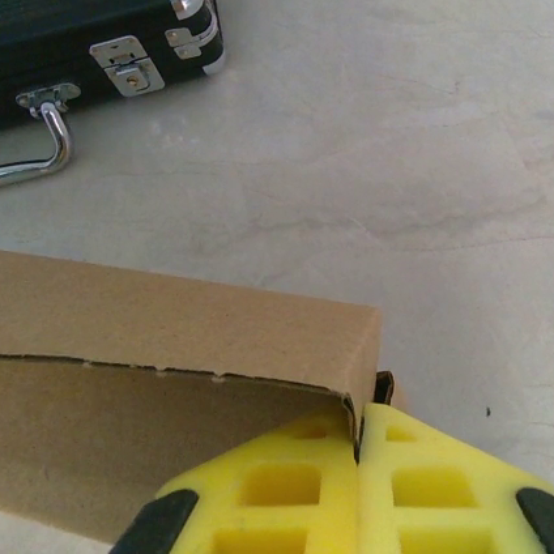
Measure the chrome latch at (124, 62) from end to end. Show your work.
True span ≈ 3.6 cm
Endpoints: (110, 41), (145, 93)
Apparent span = √((145 − 110)² + (93 − 41)²) = 63 px
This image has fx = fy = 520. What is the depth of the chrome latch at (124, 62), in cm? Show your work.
Depth = focal length × true span ÷ apparent span = 520 × 3.6 ÷ 63 = 29.7 cm
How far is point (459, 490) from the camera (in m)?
0.07
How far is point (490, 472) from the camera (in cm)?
6.8
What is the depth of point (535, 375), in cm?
23.1
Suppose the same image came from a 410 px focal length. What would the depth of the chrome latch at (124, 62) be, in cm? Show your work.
Depth = focal length × true span ÷ apparent span = 410 × 3.6 ÷ 63 = 23.4 cm
